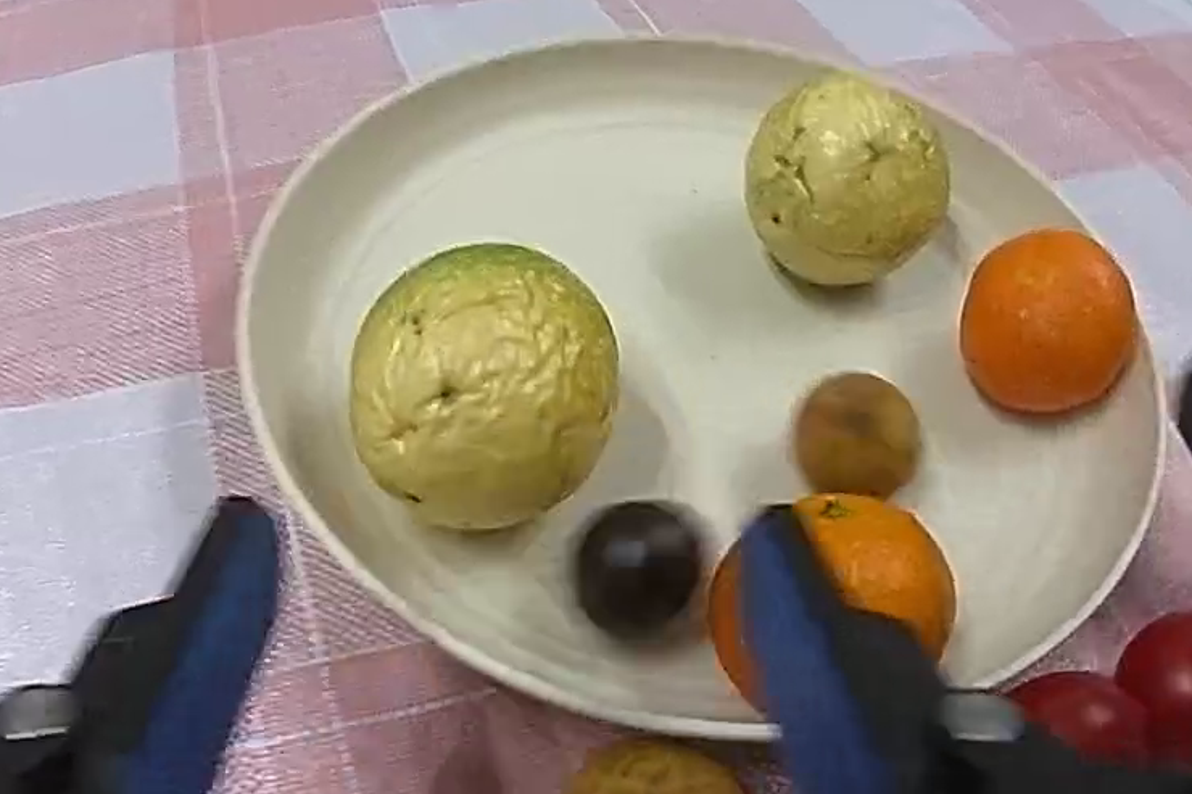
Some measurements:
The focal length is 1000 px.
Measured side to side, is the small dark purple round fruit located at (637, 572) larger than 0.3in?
Yep
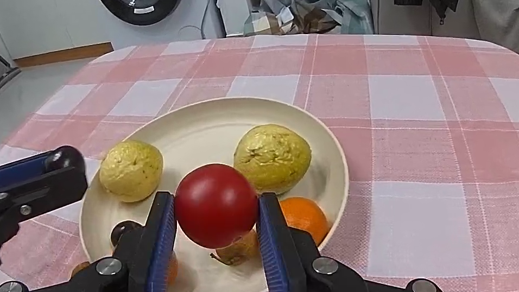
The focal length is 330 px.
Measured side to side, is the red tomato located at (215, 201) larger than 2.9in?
Nope
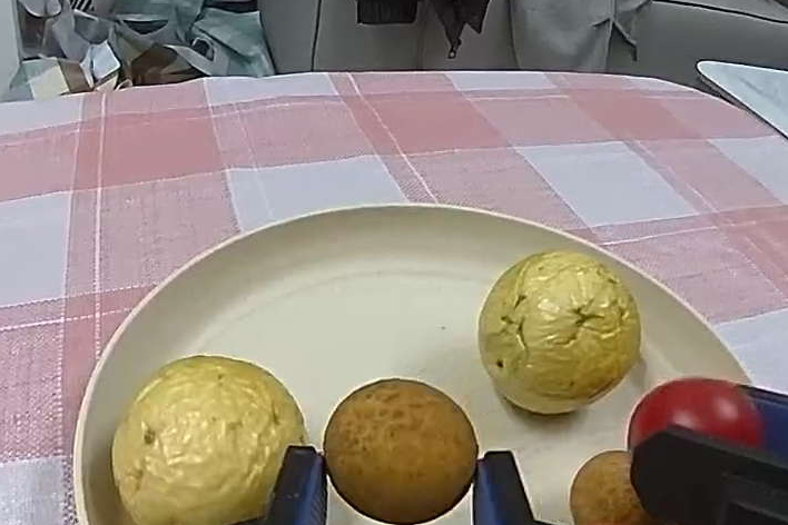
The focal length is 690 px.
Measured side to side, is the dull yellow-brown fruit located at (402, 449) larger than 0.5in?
Yep
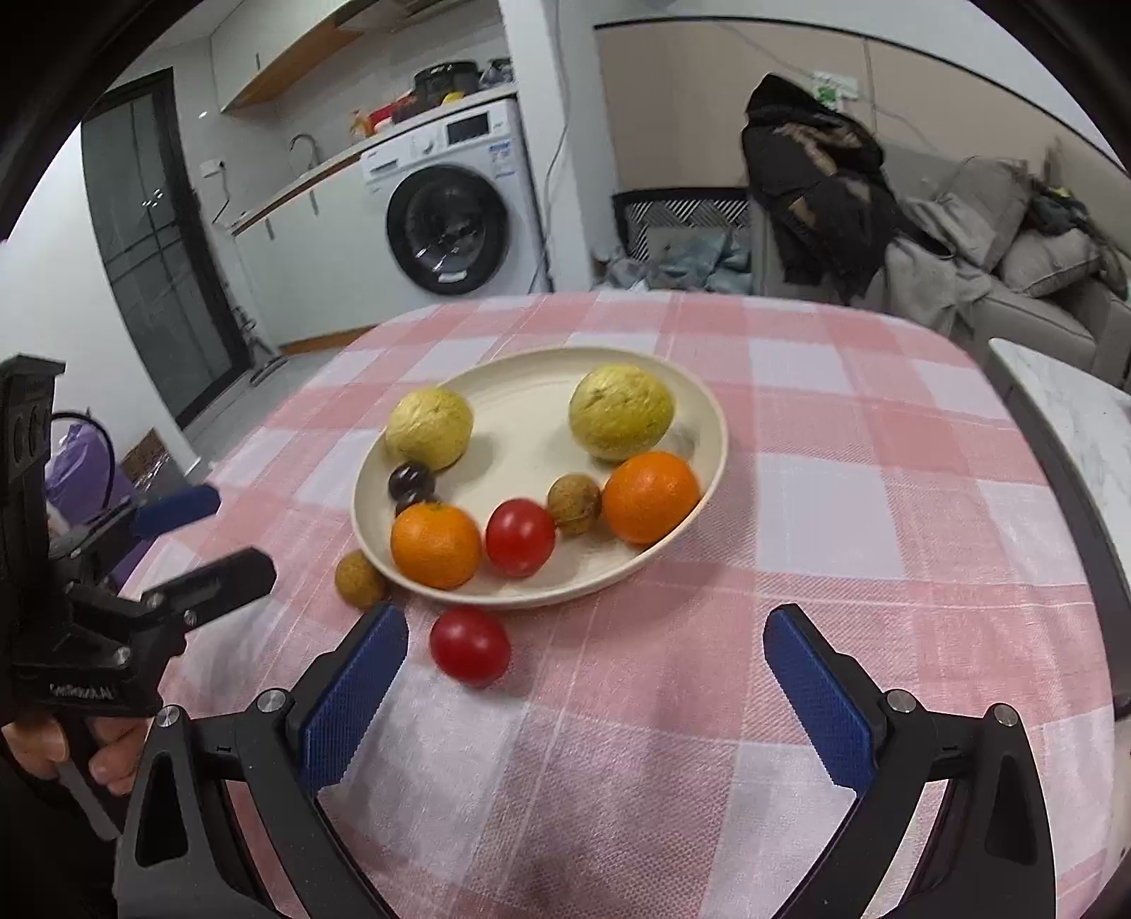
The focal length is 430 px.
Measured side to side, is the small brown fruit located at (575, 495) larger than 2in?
Nope
